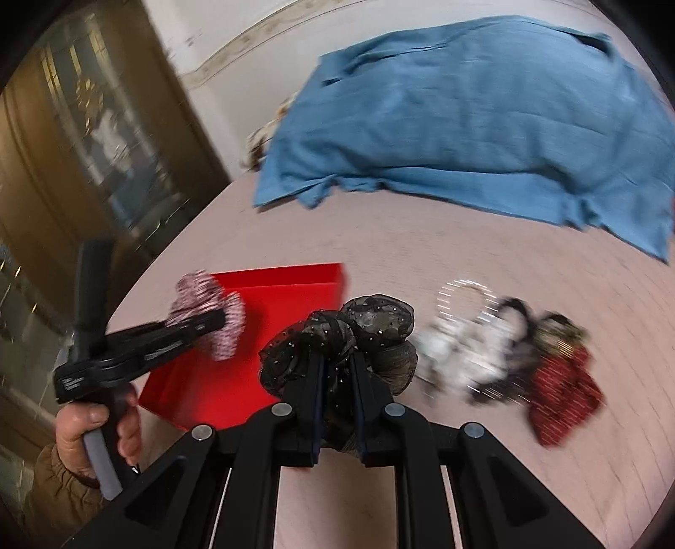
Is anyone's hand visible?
Yes, a hand is visible at the left.
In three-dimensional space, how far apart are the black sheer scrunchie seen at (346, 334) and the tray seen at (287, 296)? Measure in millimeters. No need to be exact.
231 mm
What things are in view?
Scrunchies, a red tray, a blue cloth, grippers and a hand
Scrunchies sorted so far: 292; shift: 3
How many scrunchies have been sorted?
292 scrunchies
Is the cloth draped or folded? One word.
Draped
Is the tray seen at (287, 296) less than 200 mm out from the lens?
no
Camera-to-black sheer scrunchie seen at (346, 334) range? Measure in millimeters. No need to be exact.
123 mm
